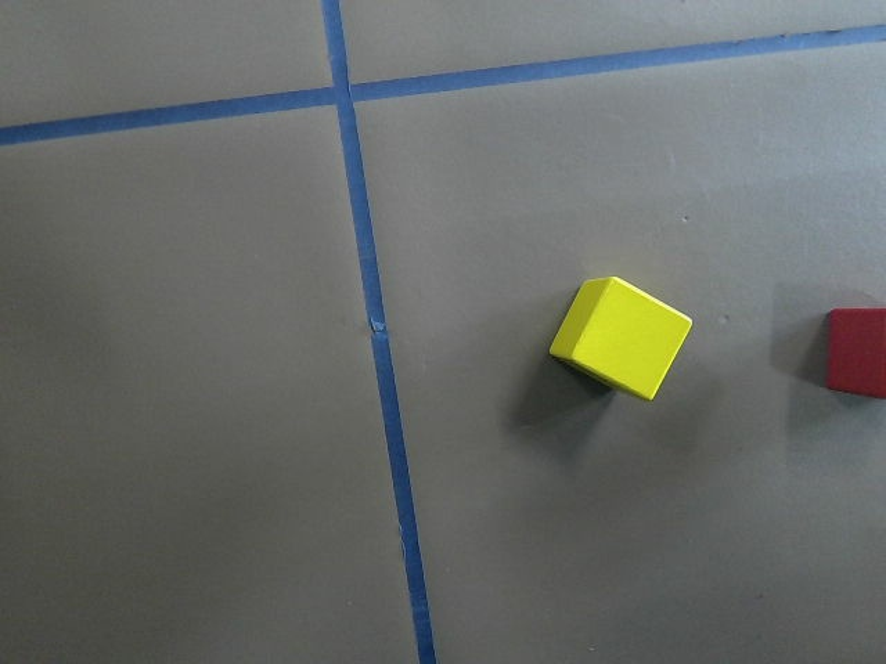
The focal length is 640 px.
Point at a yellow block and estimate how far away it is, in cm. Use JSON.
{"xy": [619, 335], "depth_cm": 32.9}
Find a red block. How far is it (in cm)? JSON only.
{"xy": [856, 346], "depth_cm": 36.7}
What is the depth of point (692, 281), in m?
0.38
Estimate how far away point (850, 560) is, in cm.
39.5
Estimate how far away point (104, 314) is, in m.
0.36
